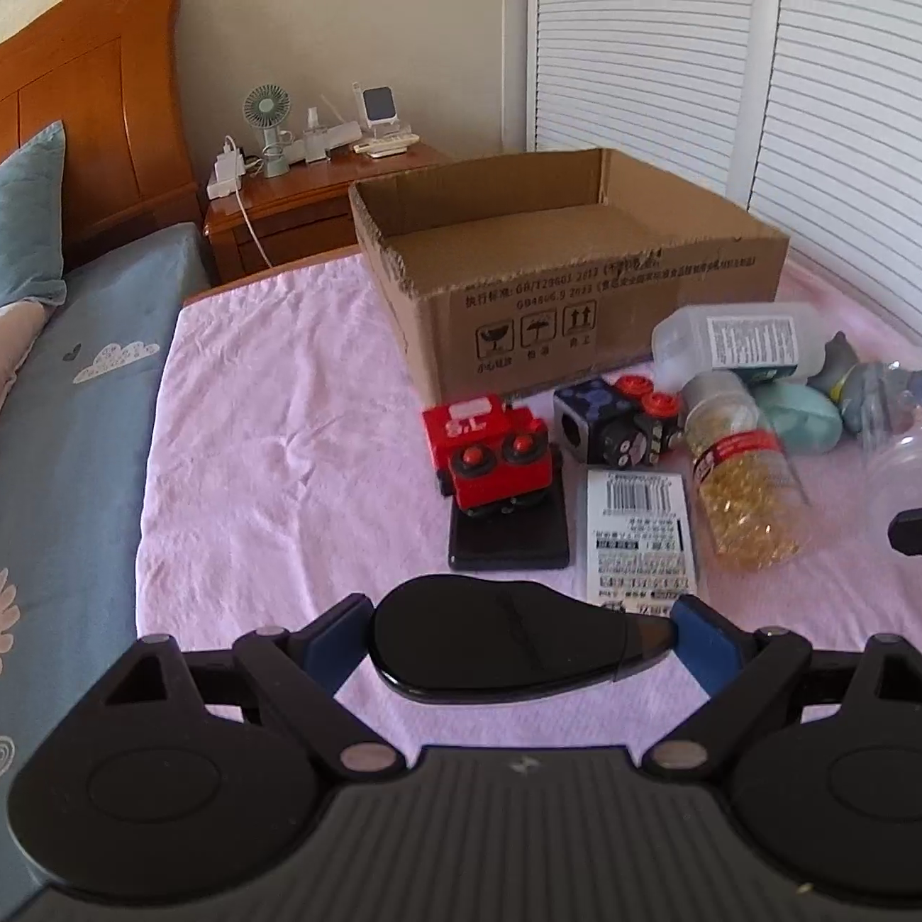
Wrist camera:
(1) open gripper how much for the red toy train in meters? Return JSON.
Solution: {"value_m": 0.049}
